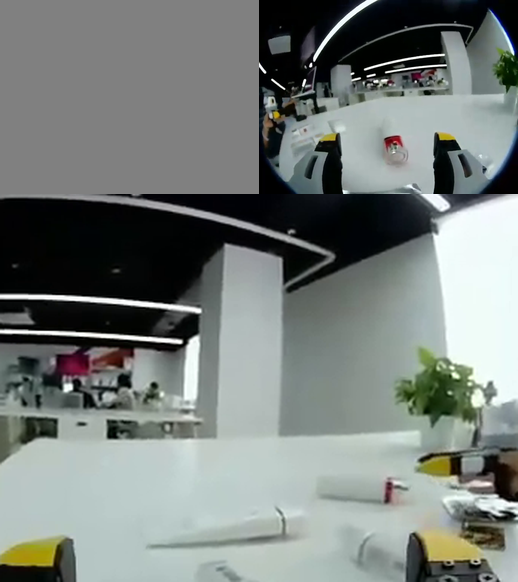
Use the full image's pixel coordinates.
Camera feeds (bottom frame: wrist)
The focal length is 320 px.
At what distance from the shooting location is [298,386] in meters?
3.86

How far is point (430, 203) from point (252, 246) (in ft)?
6.69

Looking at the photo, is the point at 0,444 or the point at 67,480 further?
the point at 0,444

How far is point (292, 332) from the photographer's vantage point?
13.114 feet

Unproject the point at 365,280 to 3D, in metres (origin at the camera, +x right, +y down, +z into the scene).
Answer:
(1.105, -1.095, 2.979)

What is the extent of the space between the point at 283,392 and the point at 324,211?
2316 millimetres

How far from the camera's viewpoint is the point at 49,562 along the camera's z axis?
0.236ft

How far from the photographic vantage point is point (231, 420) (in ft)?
10.58

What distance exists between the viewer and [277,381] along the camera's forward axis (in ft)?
11.41

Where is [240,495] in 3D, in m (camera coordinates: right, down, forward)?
(-0.030, 0.181, 0.512)

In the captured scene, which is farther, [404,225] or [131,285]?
[131,285]

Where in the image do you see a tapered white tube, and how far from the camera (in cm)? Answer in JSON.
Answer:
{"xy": [227, 527], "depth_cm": 33.4}

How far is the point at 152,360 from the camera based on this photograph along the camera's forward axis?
4924mm

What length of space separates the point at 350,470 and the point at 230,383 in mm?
2557

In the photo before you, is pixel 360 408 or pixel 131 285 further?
pixel 131 285

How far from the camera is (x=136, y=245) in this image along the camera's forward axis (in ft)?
10.55

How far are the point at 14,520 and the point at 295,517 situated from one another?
35.5 centimetres

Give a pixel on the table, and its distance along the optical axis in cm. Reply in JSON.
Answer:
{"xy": [100, 498], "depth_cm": 41.9}

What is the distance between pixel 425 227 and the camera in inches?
90.47
